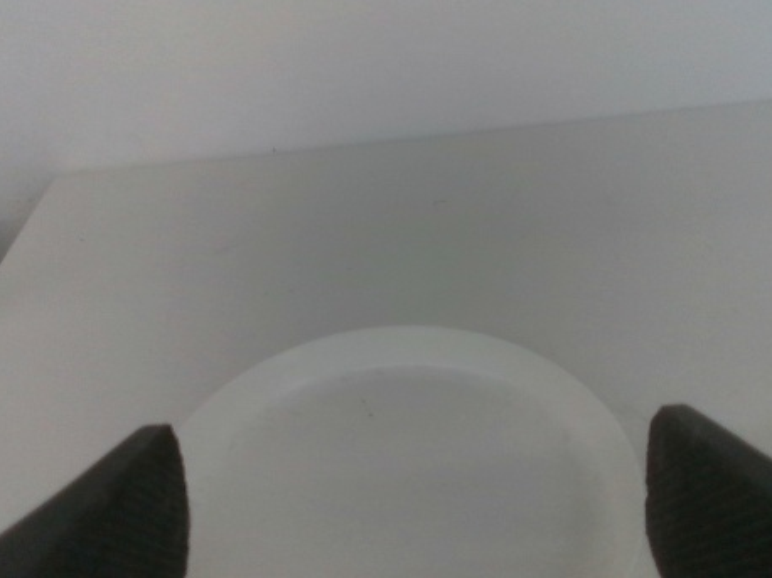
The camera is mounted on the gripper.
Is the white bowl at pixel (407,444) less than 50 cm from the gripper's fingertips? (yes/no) Yes.
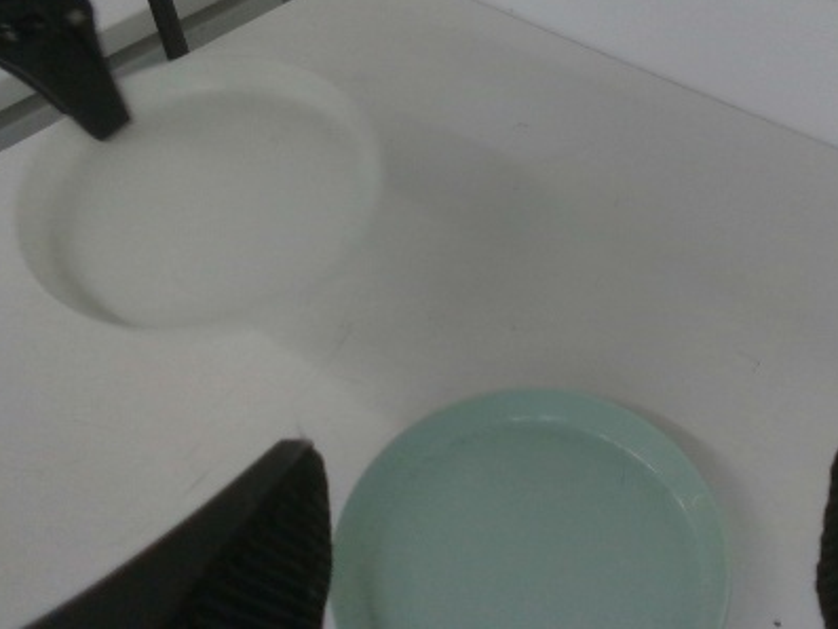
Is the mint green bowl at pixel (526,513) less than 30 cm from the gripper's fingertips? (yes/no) No.
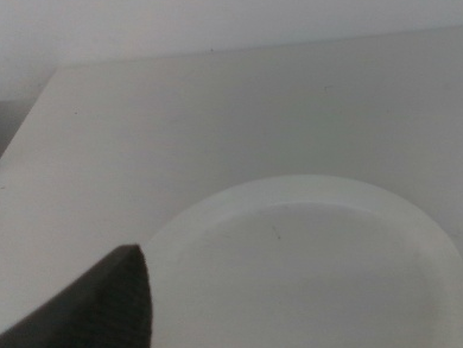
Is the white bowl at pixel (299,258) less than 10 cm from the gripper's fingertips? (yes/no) No.
